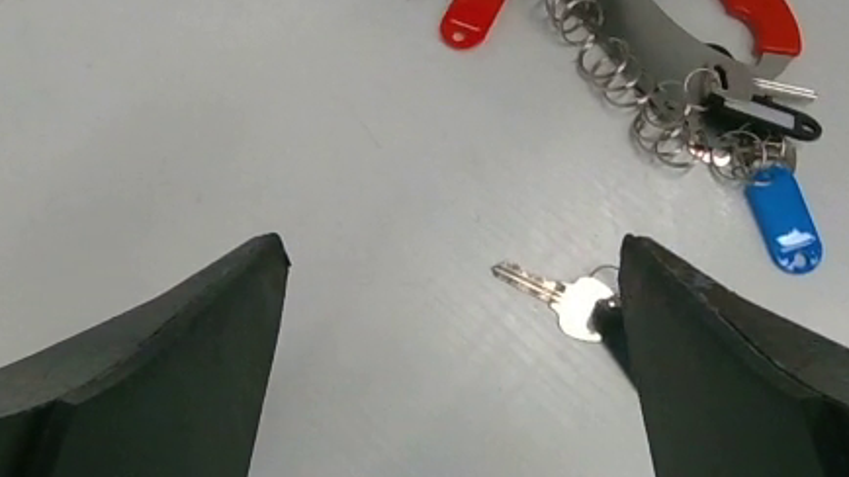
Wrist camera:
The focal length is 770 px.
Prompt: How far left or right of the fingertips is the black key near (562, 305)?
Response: Roughly 4.5 cm right.

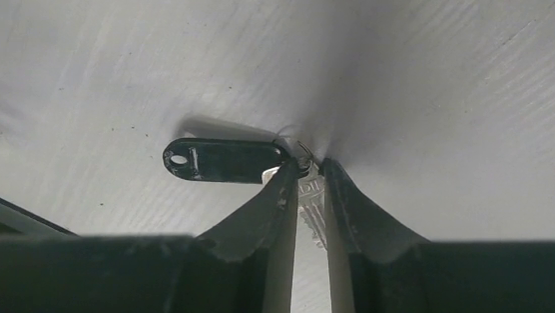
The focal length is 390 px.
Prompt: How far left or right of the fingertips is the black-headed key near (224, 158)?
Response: Roughly 3.3 cm left.

